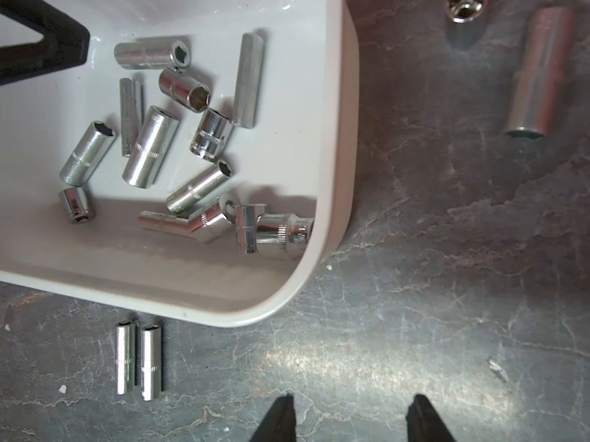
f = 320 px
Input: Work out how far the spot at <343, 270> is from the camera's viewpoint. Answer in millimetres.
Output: 180 mm
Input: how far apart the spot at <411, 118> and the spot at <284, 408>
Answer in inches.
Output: 5 in
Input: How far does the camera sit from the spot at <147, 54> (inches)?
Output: 9 in
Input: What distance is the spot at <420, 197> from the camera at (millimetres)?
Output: 160 mm
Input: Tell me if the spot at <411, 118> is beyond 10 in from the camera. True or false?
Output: false
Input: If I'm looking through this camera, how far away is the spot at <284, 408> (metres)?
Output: 0.09 m
